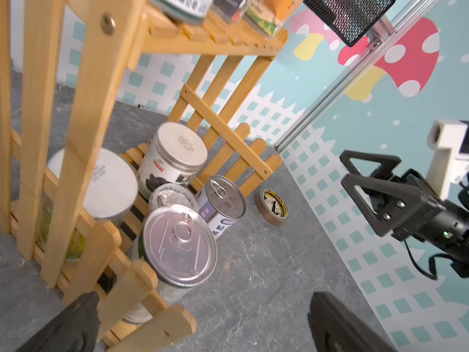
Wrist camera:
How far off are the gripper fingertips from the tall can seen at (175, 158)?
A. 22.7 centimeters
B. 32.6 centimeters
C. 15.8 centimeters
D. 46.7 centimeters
A. 22.7 centimeters
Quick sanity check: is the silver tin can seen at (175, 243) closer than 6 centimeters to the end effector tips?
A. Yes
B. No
B. No
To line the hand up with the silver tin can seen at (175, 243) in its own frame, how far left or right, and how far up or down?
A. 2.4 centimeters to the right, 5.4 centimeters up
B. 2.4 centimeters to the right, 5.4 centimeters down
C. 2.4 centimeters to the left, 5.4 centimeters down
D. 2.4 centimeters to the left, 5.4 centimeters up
C. 2.4 centimeters to the left, 5.4 centimeters down
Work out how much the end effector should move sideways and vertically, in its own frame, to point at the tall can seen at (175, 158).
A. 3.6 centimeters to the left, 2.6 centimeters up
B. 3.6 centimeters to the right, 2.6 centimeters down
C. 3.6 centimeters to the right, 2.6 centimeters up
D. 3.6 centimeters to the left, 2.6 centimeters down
D. 3.6 centimeters to the left, 2.6 centimeters down
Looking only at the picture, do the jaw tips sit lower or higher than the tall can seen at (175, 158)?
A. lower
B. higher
A. lower
